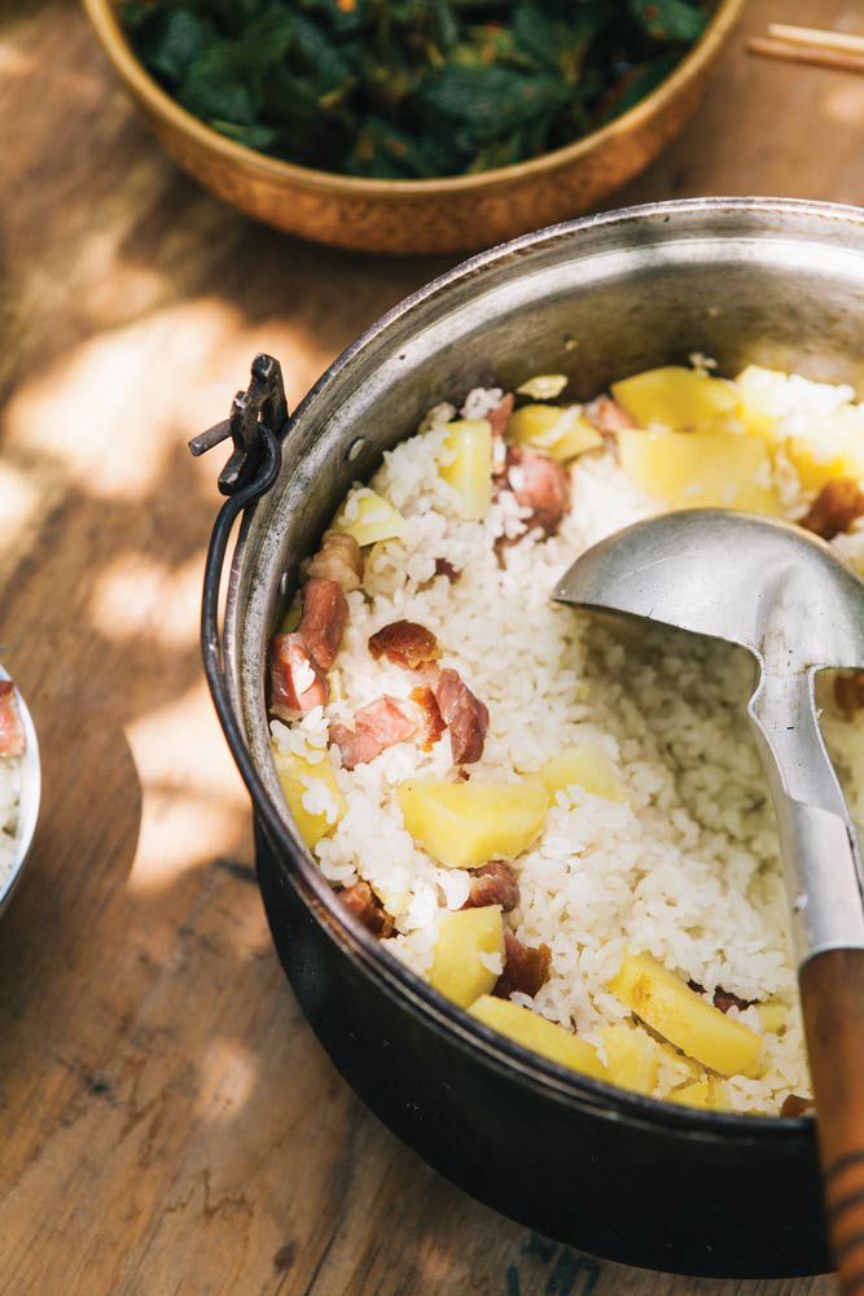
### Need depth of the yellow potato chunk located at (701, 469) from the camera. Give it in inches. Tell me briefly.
The yellow potato chunk located at (701, 469) appears at a camera distance of 20.9 inches.

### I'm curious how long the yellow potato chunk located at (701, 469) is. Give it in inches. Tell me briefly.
Physically, the yellow potato chunk located at (701, 469) is about 1.7 inches in length.

